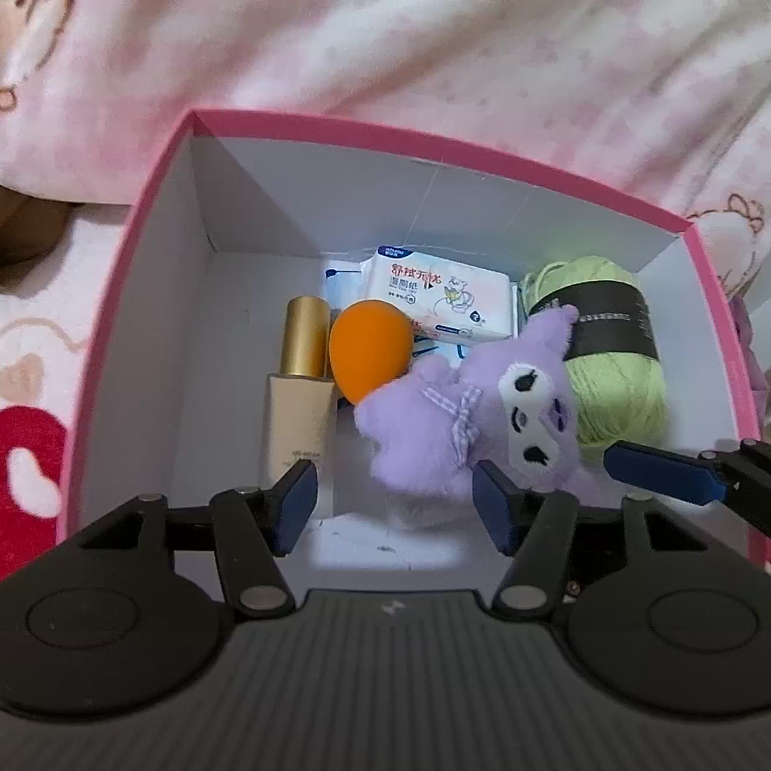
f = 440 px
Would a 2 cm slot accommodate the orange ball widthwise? no
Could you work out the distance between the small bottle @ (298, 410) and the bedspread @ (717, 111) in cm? 29.2
